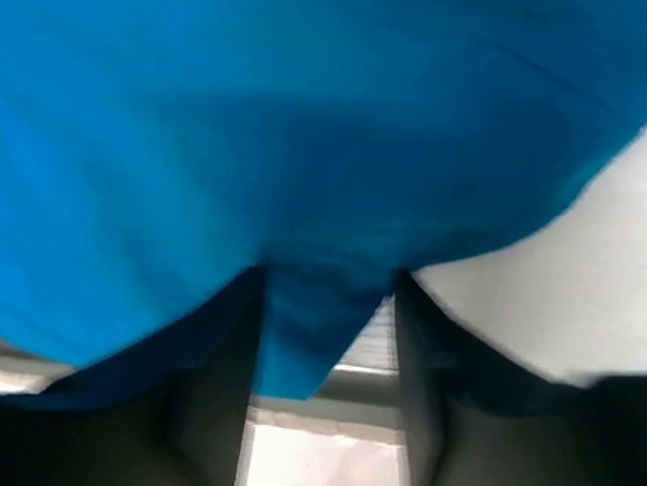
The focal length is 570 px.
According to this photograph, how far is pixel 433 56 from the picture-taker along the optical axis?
96 millimetres

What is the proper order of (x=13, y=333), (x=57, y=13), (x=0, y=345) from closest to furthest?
(x=57, y=13)
(x=13, y=333)
(x=0, y=345)

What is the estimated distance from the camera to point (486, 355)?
0.297 feet

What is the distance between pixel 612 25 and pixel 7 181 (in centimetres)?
13.4

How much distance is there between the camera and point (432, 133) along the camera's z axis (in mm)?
106

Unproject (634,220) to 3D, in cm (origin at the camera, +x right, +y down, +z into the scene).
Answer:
(6.9, -0.5, 12.2)

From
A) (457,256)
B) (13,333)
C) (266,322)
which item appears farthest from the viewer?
(13,333)

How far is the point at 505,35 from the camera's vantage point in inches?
3.62

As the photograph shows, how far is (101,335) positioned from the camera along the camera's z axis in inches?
7.04

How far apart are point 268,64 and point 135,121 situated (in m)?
0.033

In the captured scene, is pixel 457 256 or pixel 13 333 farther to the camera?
pixel 13 333

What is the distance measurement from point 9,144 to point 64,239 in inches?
1.15

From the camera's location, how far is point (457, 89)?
0.100 metres

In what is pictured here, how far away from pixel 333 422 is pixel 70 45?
152 mm

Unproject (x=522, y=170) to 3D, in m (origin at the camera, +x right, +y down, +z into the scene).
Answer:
(0.039, -0.014, 0.109)

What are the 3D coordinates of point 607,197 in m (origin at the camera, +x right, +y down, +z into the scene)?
(0.061, -0.010, 0.119)

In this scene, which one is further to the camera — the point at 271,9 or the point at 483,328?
the point at 483,328

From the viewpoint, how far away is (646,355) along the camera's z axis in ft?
0.509

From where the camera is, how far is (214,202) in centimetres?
13.0

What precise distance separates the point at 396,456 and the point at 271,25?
6.71 inches

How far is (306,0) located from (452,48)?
2.6cm

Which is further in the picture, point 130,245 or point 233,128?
point 130,245

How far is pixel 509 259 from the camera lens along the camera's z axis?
139 millimetres
